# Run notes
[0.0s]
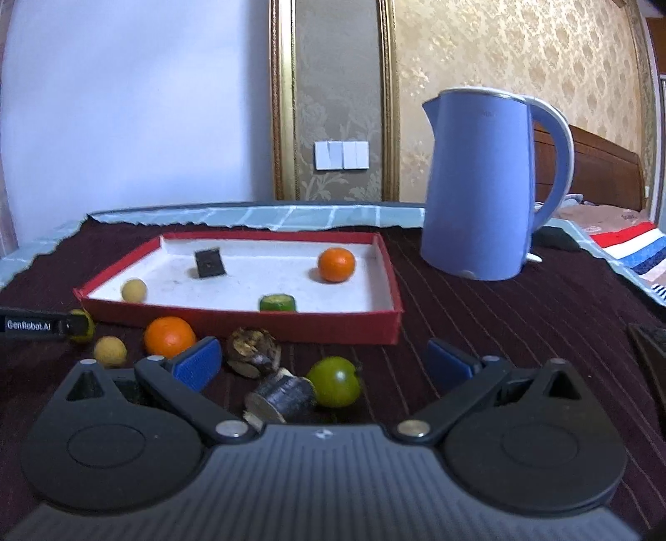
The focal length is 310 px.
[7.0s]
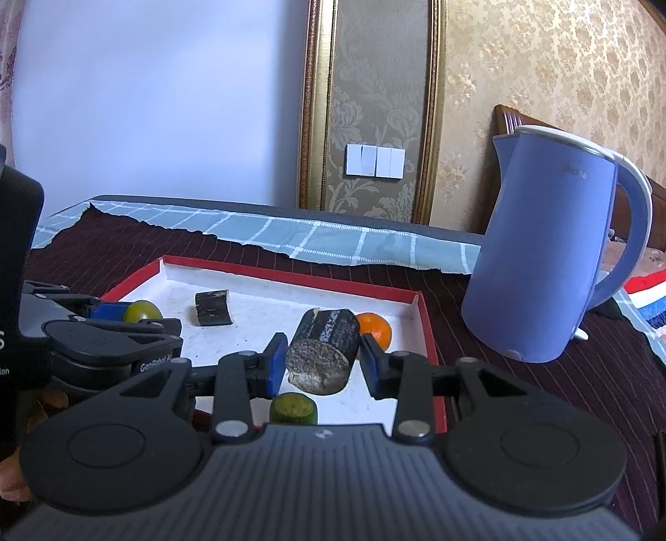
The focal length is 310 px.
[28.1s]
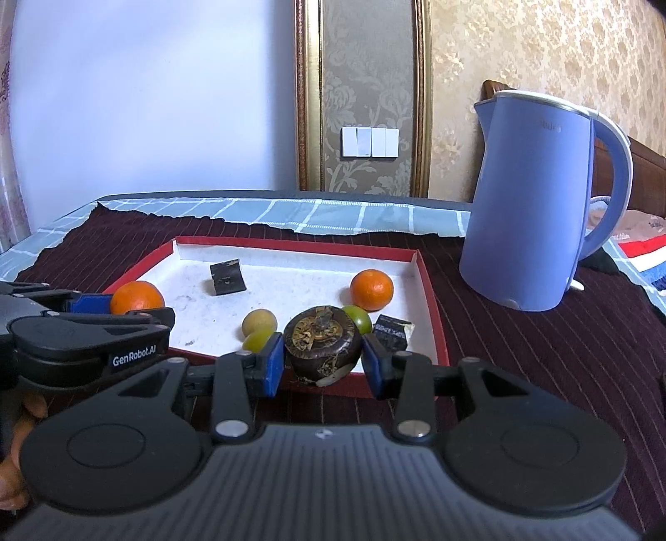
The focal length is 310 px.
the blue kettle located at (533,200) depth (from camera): 0.252 m
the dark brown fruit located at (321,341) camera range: 0.131 m
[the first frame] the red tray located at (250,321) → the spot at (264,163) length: 0.868 m
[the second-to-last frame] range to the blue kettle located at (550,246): 0.230 m
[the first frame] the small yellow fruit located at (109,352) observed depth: 0.201 m
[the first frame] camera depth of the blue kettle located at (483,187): 0.312 m
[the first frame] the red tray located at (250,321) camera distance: 0.234 m
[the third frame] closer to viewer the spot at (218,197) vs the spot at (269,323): the spot at (269,323)
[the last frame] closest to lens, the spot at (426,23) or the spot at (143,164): the spot at (426,23)
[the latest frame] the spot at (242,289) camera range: 0.326 m
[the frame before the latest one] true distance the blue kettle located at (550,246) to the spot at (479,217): 0.858 m
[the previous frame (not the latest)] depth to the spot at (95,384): 0.094 m
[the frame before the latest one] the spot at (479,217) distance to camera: 1.000 m
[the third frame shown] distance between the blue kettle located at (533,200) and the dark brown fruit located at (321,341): 0.260 m
